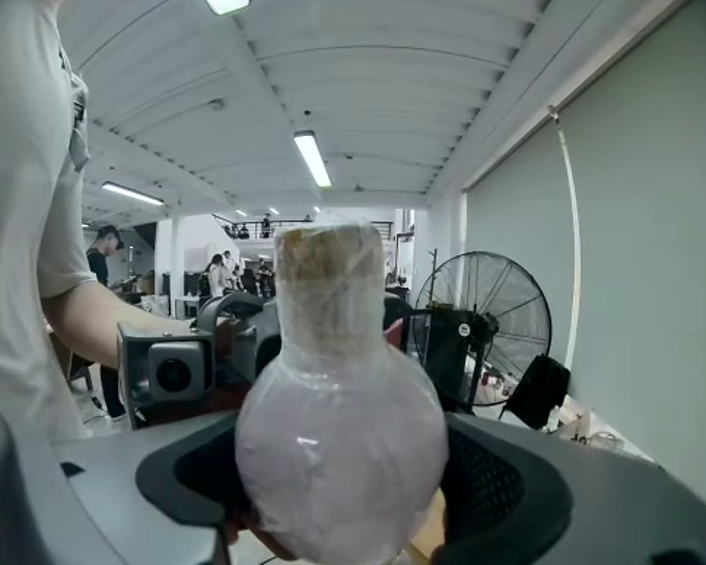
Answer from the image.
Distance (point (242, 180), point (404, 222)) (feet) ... 10.7
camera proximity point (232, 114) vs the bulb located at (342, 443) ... bulb located at (342, 443)
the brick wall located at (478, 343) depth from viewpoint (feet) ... not visible
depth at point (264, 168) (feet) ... 10.5
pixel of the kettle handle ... not visible
